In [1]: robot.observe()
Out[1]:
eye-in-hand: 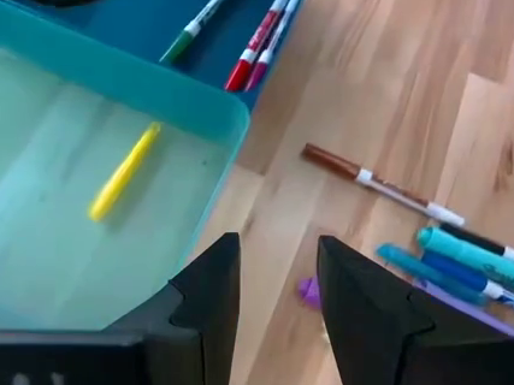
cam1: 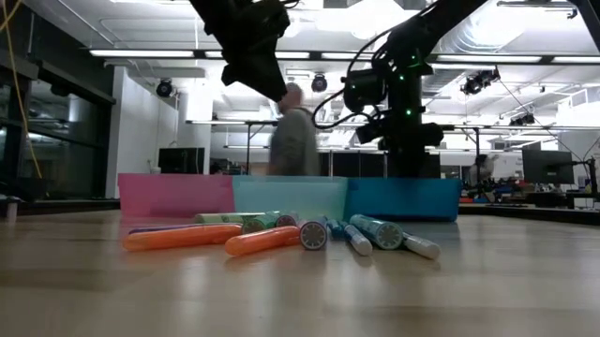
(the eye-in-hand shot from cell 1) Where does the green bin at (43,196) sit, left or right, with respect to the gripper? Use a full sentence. To center on the green bin at (43,196), the arm must translate left.
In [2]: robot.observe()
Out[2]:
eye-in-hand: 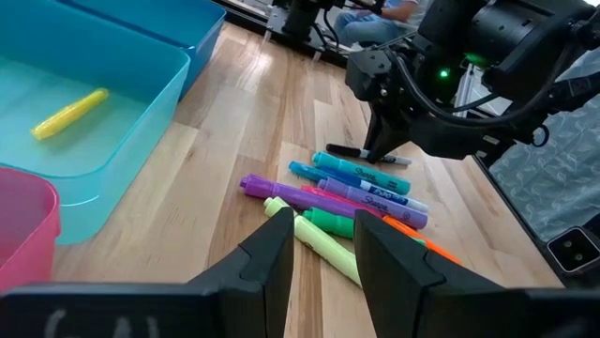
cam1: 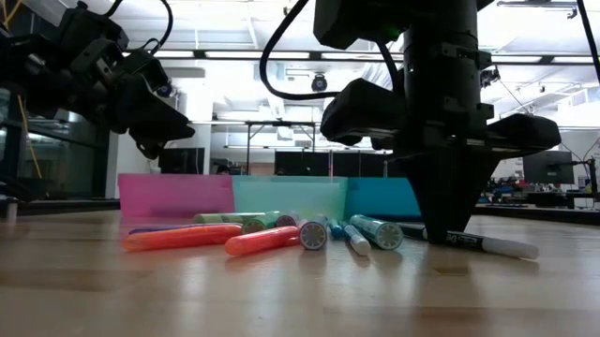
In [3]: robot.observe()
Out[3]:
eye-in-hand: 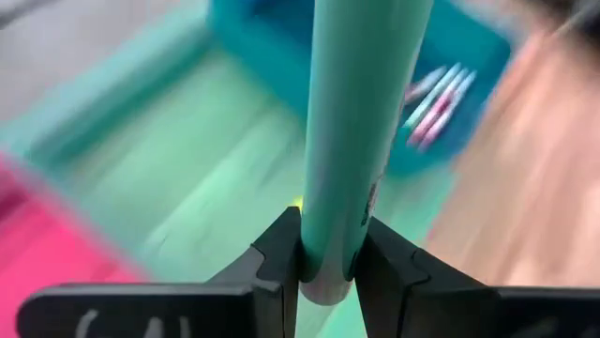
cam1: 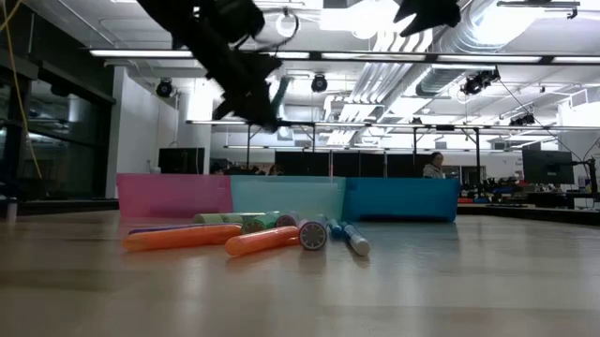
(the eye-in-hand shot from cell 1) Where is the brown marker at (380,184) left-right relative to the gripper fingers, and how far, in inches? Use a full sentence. For the fingers to line up with the brown marker at (380,184), the hand should shift 3.6in right.
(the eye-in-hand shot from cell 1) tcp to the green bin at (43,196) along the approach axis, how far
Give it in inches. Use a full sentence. Along the tool axis, the green bin at (43,196) sits beyond the tool tip by 6.6in.
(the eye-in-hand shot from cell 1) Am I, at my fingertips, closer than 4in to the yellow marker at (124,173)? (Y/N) N
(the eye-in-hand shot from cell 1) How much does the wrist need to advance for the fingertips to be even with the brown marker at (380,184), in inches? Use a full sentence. Ignoring sideways offset, the brown marker at (380,184) is ahead of the fingertips along the tool axis by 7.6in.
